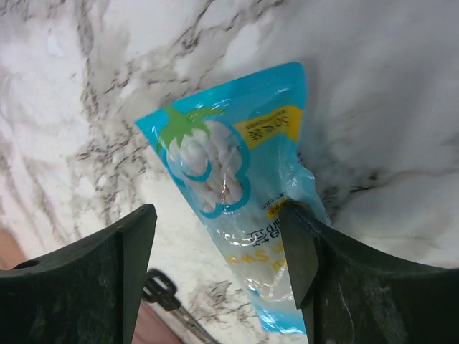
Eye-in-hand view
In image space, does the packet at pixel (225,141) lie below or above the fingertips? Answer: Above.
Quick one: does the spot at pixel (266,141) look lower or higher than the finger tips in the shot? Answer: Higher.
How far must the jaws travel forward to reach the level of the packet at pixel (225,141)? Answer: About 8 millimetres.
